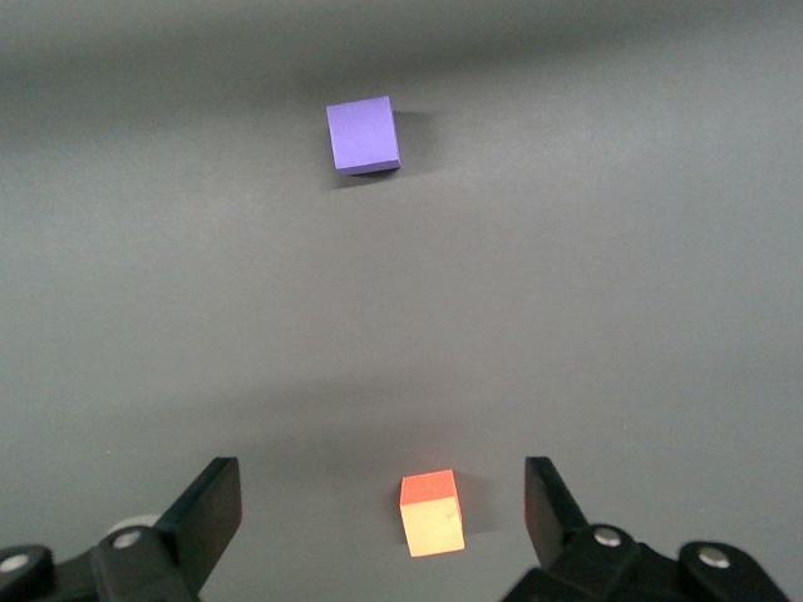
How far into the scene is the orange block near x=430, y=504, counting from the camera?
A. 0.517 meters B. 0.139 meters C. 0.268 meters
A.
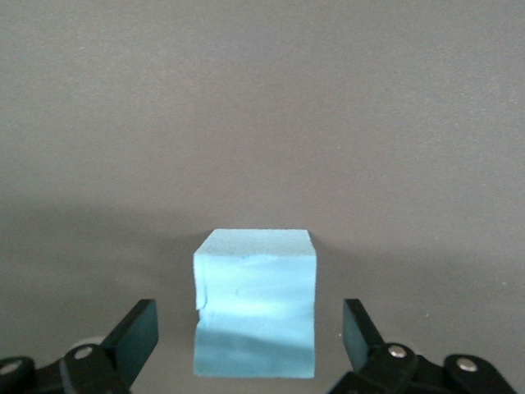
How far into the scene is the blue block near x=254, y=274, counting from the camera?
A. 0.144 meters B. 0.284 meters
A.
